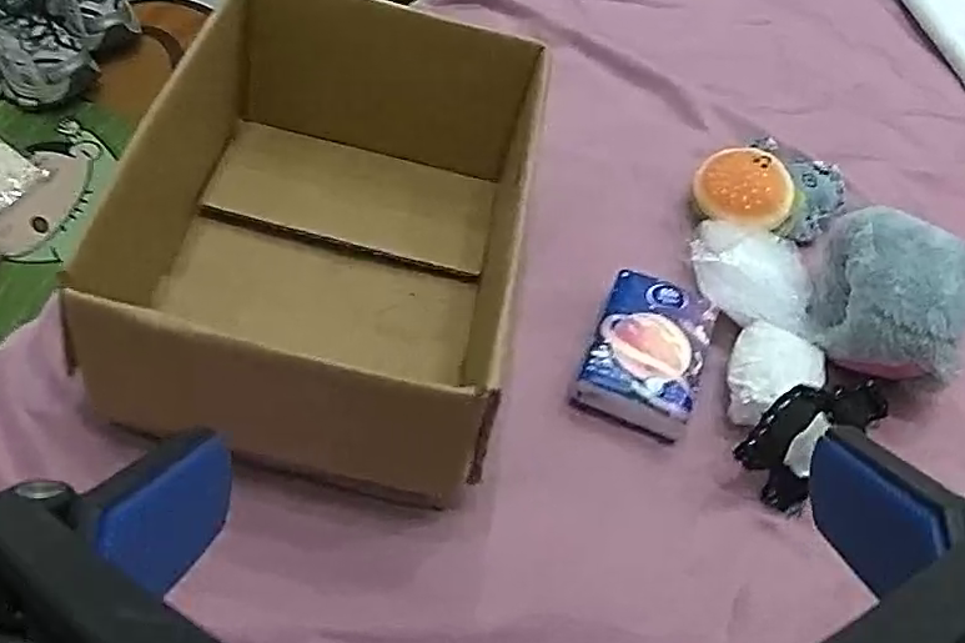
Compared with the brown cardboard box near x=293, y=269, is the blue tissue pack further right or left in the photo?
Answer:
right
Estimate the width of the blue tissue pack: is it above 2.6 cm? Return a boolean.
Answer:
true
